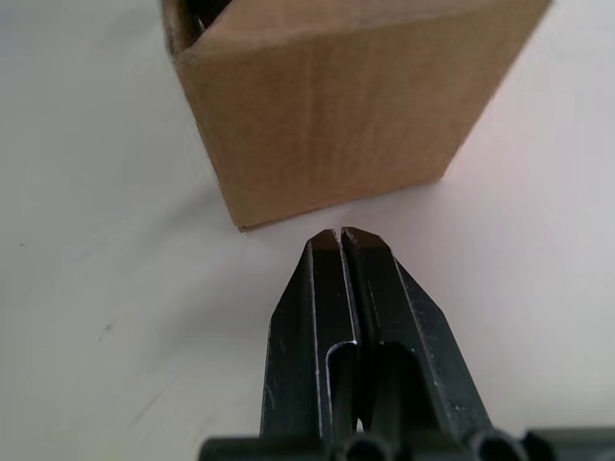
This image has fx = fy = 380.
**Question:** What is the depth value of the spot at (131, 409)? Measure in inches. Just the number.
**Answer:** 4.0

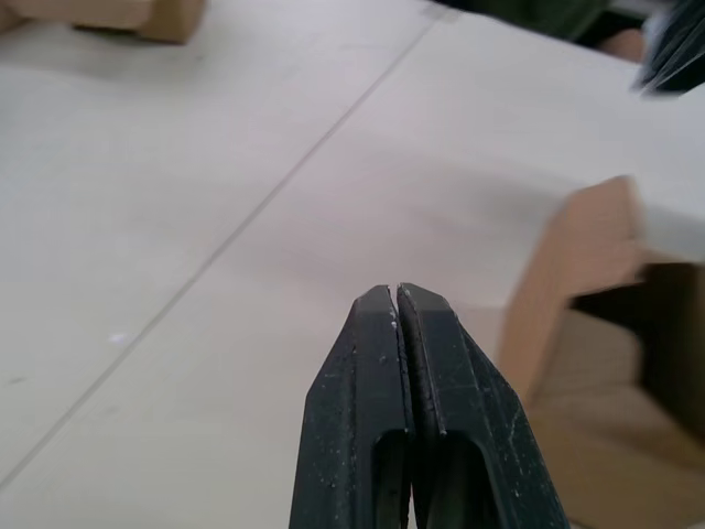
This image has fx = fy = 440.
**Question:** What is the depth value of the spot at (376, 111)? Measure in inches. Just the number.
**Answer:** 14.4

